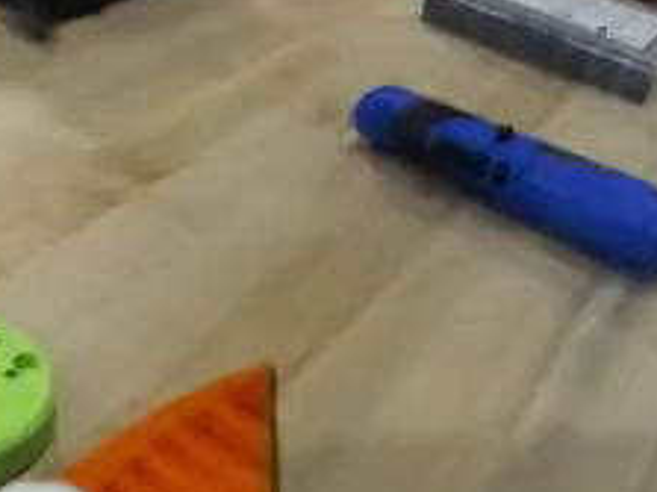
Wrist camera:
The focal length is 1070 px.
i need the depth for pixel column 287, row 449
About 0.415 m
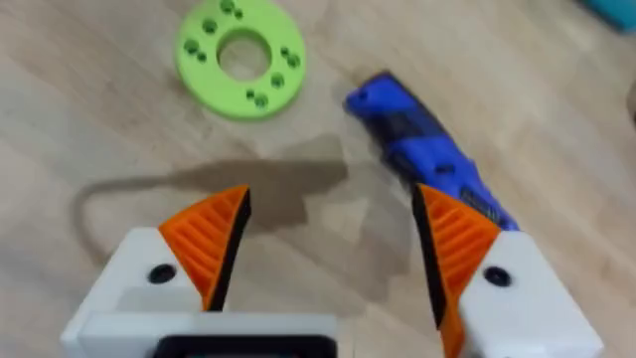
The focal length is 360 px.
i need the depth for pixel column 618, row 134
About 0.368 m
